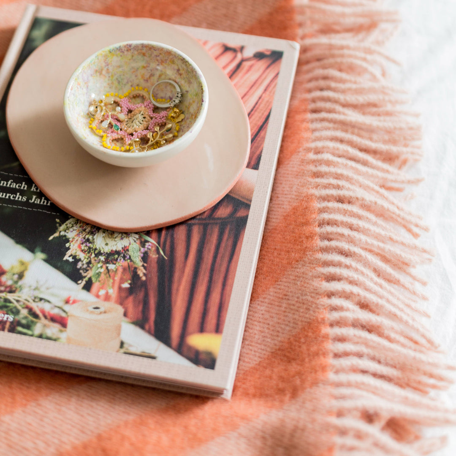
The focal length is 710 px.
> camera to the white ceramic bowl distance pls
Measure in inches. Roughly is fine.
Around 19 in.
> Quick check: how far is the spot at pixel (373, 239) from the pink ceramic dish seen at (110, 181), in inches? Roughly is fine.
Around 7 in.
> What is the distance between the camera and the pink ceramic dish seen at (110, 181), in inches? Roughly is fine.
Around 18 in.
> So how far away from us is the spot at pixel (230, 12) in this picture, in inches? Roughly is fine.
Around 22 in.
